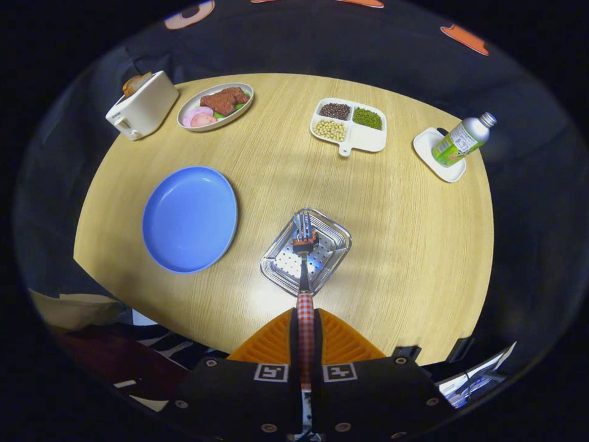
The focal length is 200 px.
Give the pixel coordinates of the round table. (411, 245)
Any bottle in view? yes
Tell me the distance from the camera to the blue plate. 323mm
